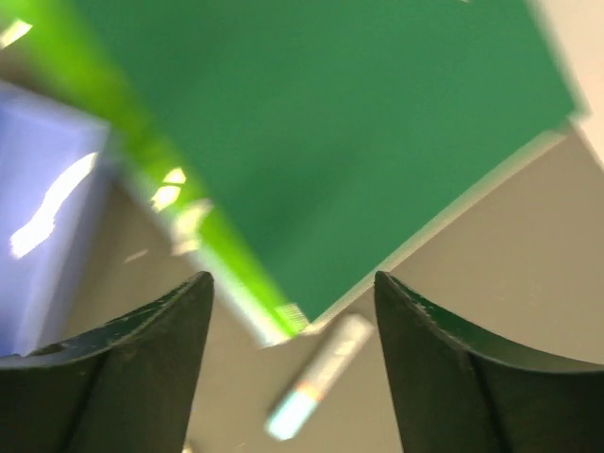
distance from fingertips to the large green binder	14.8 cm
